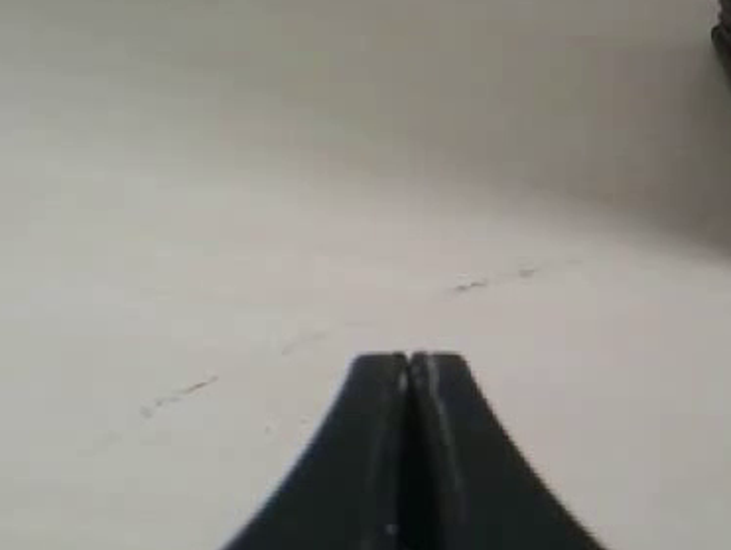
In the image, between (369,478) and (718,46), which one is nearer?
(369,478)

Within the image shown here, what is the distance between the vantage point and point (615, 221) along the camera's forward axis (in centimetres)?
41.0

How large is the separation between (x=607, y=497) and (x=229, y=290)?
153 mm

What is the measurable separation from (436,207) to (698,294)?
0.111 metres

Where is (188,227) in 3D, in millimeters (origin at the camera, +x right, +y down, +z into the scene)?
(-72, -19, 396)

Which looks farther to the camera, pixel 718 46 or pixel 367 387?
pixel 718 46

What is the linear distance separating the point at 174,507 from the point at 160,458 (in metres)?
0.018

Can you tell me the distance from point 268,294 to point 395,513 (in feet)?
0.939

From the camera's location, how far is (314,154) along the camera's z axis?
1.436ft

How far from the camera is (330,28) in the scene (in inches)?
20.89

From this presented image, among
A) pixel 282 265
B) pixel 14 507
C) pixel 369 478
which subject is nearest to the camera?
pixel 369 478

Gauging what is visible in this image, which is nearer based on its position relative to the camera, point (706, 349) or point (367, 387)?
point (367, 387)

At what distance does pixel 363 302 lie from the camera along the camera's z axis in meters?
0.367

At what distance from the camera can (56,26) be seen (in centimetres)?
51.3

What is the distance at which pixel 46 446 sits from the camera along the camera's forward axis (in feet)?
1.028

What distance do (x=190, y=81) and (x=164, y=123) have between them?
0.130ft

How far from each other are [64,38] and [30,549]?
302mm

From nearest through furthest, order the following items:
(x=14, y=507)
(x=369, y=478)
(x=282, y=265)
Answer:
(x=369, y=478)
(x=14, y=507)
(x=282, y=265)

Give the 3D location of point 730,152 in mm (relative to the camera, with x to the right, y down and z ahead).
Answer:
(174, -58, 454)

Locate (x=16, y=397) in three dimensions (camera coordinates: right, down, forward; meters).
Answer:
(-0.113, 0.039, 0.327)

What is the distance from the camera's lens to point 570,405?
33.4cm

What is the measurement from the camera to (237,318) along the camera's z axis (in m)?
0.358

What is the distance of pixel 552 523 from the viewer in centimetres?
8.0
